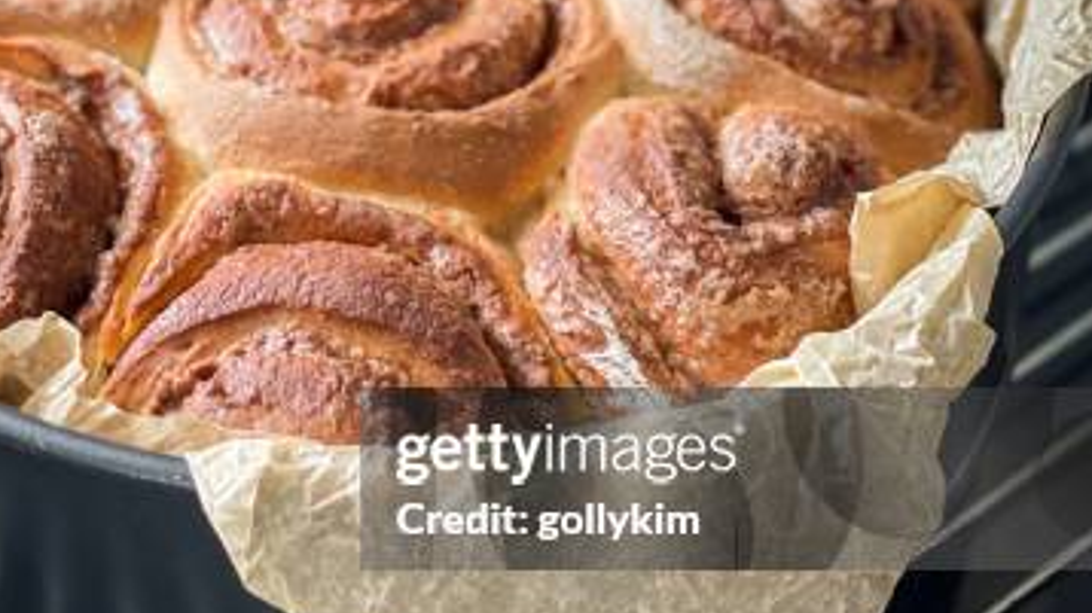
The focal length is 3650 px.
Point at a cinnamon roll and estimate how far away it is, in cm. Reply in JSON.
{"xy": [388, 50], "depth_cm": 66.2}
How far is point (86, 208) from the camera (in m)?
0.64
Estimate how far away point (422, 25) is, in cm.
66.7
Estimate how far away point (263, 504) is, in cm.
56.3
